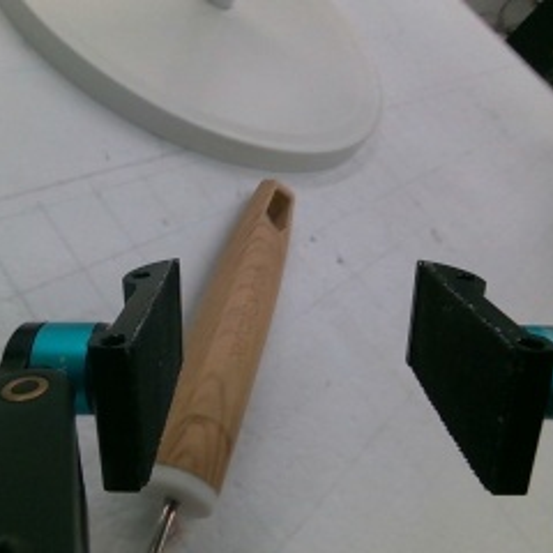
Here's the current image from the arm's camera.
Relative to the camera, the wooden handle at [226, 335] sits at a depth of 14 cm.
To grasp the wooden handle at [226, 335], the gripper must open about 2 cm.
